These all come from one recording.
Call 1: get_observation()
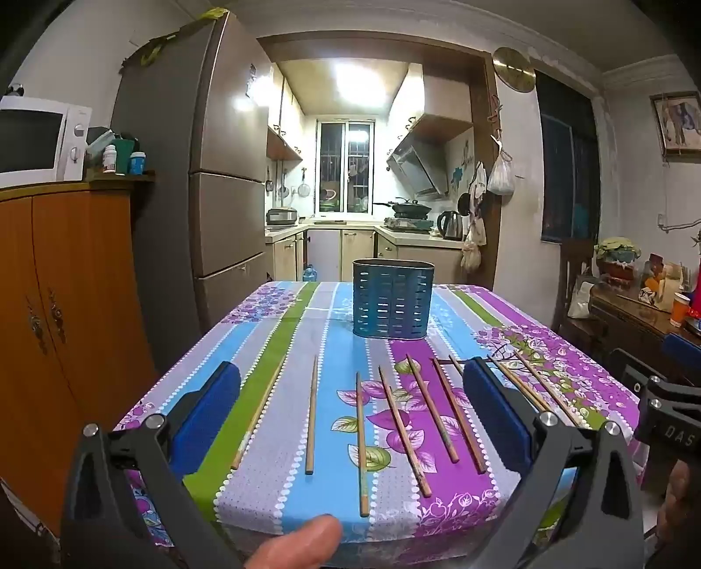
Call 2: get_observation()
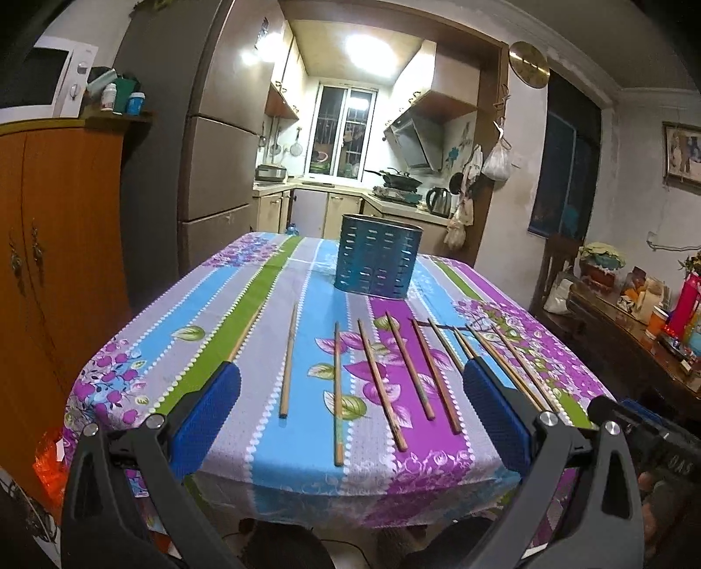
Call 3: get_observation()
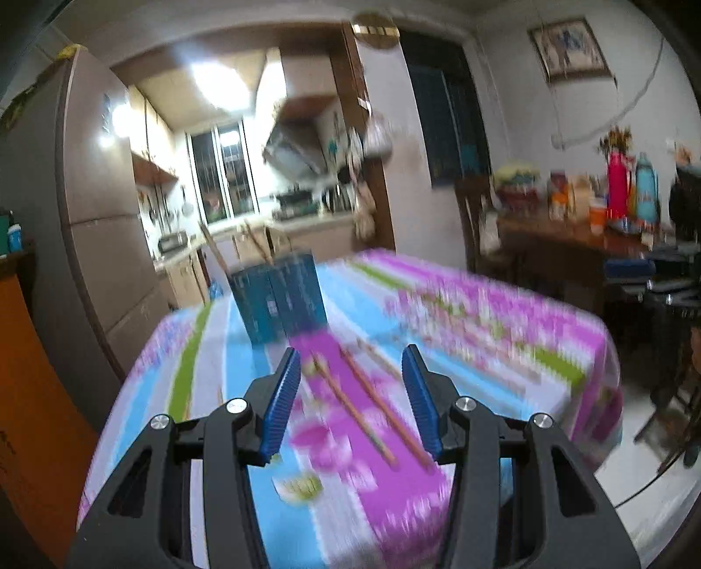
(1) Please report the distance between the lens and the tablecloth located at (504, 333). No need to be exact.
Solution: Looks like 348 mm.
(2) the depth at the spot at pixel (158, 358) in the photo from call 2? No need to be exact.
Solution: It's 251 mm away.
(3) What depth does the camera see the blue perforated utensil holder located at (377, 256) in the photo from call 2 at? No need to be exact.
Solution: About 489 mm.
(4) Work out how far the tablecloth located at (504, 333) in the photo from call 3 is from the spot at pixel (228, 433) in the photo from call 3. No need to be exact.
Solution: I get 387 mm.
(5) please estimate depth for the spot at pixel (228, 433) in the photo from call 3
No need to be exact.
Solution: I'd say 61 mm.
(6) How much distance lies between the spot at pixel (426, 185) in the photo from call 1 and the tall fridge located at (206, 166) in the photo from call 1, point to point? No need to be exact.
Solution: Just about 2143 mm.
